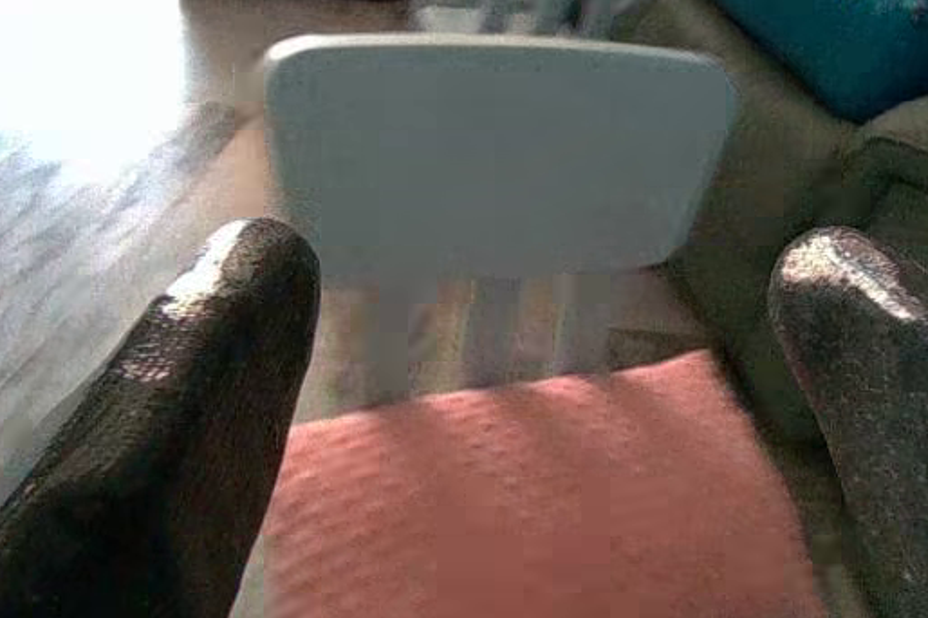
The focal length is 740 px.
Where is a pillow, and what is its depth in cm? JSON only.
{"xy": [529, 506], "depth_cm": 53.8}
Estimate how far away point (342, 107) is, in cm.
48.8
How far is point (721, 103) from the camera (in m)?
0.605
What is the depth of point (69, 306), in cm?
107.0
